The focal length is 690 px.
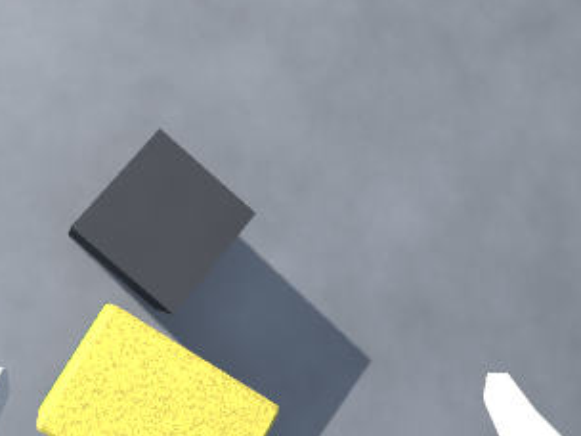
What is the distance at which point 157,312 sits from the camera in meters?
0.331

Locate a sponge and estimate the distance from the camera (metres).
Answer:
(157, 415), 0.289 metres

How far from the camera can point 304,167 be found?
0.363 meters

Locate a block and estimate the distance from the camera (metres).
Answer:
(161, 224), 0.280 metres

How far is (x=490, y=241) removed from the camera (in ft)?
1.297

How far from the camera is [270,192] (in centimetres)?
35.5
